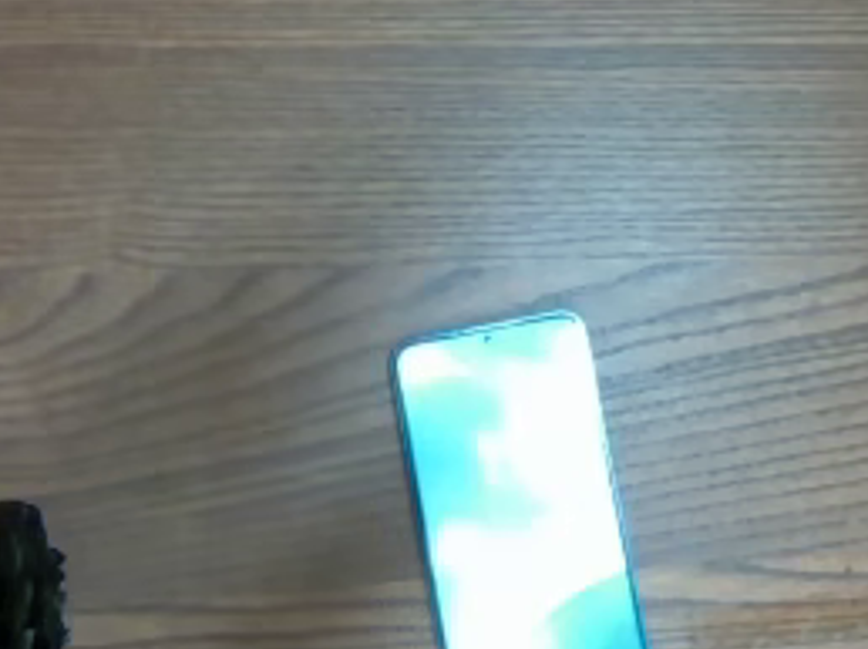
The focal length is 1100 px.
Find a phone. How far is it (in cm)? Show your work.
Pixel: (499, 388)
Edge pixels: (425, 558), (620, 520)
Apparent span = √((620 − 425)² + (558 − 520)²) = 199 px
Physical span ≈ 7.5 cm
Distance from the camera = focal length × physical span / apparent span = 1100 × 7.5 / 199 = 41.5 cm
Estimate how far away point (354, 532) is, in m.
0.411
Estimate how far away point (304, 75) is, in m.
0.443
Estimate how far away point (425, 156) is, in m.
0.444
